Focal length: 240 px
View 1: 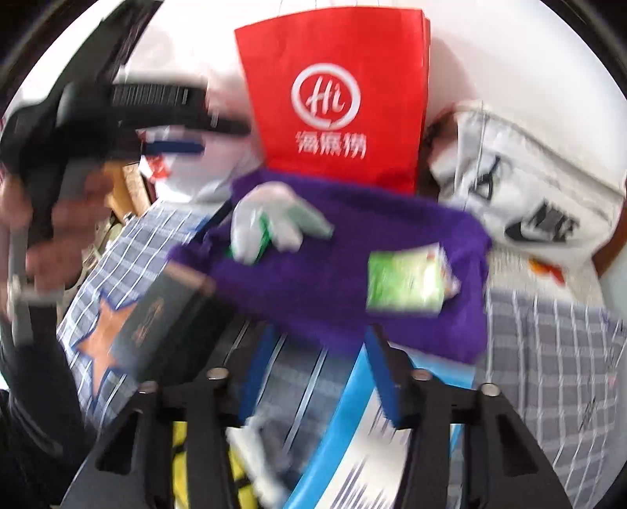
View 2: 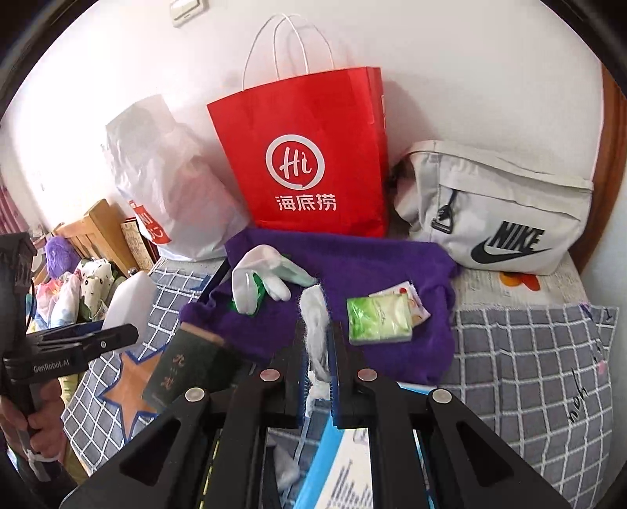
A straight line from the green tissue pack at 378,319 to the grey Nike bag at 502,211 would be 219 millimeters long.
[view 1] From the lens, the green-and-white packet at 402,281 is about 217 millimeters away.
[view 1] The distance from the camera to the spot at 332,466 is 112 millimeters.
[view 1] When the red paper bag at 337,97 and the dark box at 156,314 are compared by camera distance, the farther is the red paper bag.
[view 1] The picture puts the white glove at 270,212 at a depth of 262 millimeters.
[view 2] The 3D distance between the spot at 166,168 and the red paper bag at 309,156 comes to 219 millimeters.
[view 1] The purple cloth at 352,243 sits 288 millimeters from the camera.
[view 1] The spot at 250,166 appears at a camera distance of 360 millimeters.
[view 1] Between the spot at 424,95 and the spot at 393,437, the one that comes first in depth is the spot at 393,437.
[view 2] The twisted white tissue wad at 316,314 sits 134 millimeters from the camera.
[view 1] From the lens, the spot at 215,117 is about 124 millimeters away.
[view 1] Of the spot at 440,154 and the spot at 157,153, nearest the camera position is the spot at 157,153.
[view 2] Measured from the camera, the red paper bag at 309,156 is 293 millimeters away.
